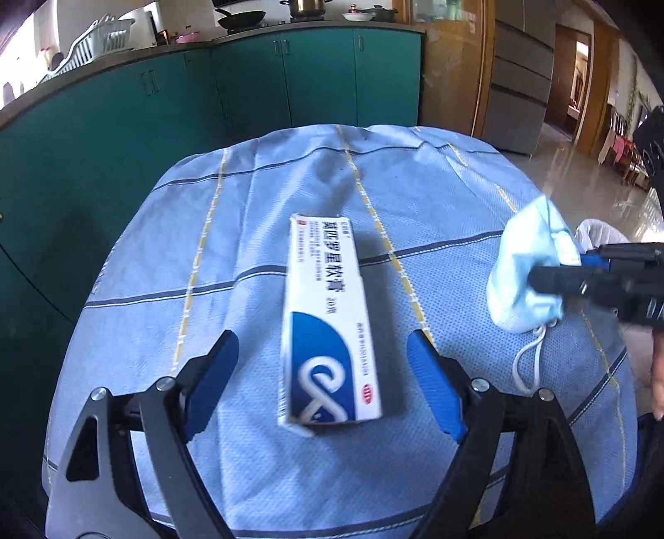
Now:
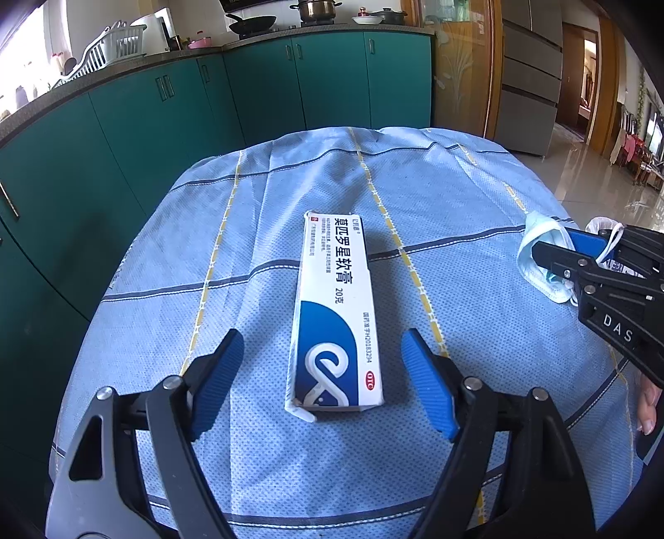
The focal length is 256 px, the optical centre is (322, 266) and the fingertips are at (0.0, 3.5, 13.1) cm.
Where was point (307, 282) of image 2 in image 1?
[297, 290]
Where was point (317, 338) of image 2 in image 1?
[311, 351]
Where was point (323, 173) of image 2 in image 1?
[310, 173]
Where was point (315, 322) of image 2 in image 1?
[307, 334]
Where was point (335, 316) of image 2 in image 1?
[328, 328]
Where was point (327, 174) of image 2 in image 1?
[314, 174]
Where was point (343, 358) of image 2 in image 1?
[339, 372]
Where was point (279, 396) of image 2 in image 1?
[268, 410]
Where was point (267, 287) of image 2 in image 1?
[254, 295]
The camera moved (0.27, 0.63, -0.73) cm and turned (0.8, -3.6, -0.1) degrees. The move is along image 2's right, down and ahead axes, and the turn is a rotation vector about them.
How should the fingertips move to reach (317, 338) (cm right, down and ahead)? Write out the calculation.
Same point in image 1: (311, 351)
Lens distortion: too large to triangulate
Depth by eye ≈ 12.2 cm
Right of the camera = (x - centre x) × depth / focal length = (317 - 322) × 12.2 / 256 = -0.2 cm
Down from the camera = (y - centre y) × depth / focal length = (338 - 266) × 12.2 / 256 = 3.4 cm
Offset = (right, down, depth) - fingertips = (-0.2, 3.4, 12.2) - (0.0, 3.5, 13.1) = (-0.2, -0.1, -0.9) cm
Would the fingertips close on that exact spot? yes
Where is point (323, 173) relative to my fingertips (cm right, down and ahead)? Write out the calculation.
Same point in image 1: (310, 173)
Lens distortion: small
Corrected for the turn = (310, 173) rotated by (-0.8, 3.6, 0.1) degrees = (326, 177)
Shift in y = 177 - 173 = 4 px, too small to triangulate
Depth by eye ≈ 24.9 cm
Right of the camera ≈ 0.1 cm
Down from the camera ≈ -9.5 cm
Offset = (right, down, depth) - fingertips = (0.1, -9.5, 24.9) - (0.0, 3.5, 13.1) = (0.1, -13.0, 11.8) cm
Would the fingertips close on that exact spot? no
